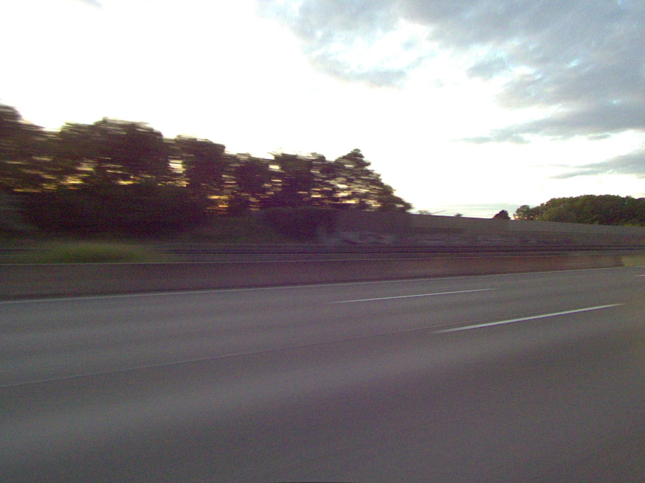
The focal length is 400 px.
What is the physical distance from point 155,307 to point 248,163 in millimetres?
41415

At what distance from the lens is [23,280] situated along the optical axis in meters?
10.1

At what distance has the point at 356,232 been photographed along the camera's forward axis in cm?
4386

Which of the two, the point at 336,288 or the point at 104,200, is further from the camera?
the point at 104,200

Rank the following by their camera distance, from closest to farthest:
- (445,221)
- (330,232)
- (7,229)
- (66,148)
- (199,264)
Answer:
1. (199,264)
2. (7,229)
3. (66,148)
4. (330,232)
5. (445,221)

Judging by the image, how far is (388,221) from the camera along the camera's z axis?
1825 inches

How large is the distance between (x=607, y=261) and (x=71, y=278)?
31.4 m

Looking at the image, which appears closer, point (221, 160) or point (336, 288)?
point (336, 288)

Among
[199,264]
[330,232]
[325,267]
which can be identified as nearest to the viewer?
[199,264]

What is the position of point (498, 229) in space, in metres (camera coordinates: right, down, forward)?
(25.64, -1.66, 58.41)

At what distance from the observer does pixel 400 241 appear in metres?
47.5

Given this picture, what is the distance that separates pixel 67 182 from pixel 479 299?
33.7 meters

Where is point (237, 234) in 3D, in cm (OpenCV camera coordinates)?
(-851, -70, 3967)

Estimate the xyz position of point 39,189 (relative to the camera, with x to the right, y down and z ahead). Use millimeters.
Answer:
(-23131, -4110, 32049)

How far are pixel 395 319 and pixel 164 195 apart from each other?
106 ft

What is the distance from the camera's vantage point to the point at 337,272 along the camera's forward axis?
15.3 meters

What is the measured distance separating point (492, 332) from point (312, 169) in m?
48.3

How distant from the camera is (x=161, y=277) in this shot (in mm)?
11874

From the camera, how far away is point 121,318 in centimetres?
753

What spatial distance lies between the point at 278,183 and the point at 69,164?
73.2 feet

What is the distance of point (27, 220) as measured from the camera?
3112cm

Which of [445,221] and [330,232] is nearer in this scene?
[330,232]

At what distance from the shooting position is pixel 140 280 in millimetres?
11551
